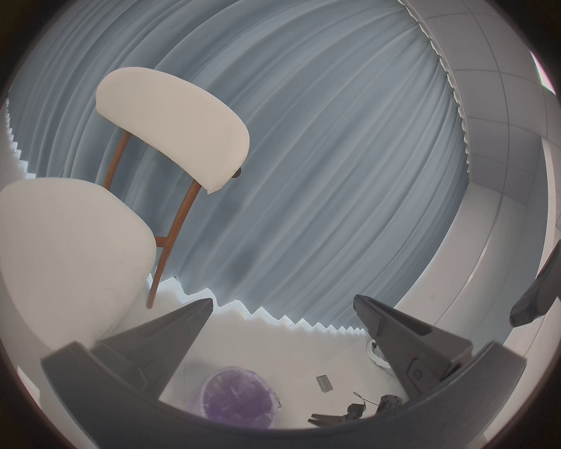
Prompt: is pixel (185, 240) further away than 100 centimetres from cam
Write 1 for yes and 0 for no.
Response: 0

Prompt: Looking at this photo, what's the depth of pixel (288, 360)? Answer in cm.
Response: 71.9 centimetres.

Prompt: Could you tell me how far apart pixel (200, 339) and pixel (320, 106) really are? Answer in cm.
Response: 112.9 centimetres.

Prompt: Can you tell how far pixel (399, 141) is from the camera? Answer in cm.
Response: 66.4 centimetres.

